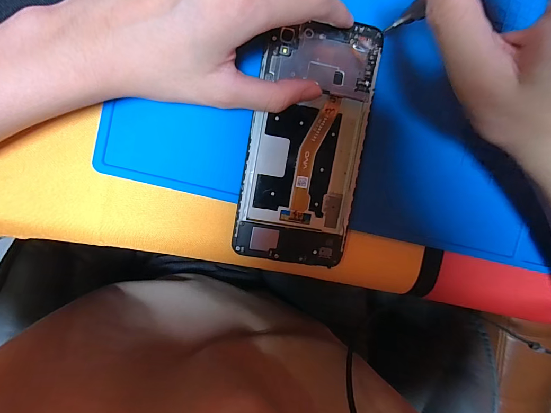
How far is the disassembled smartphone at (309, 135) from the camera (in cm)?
19.3
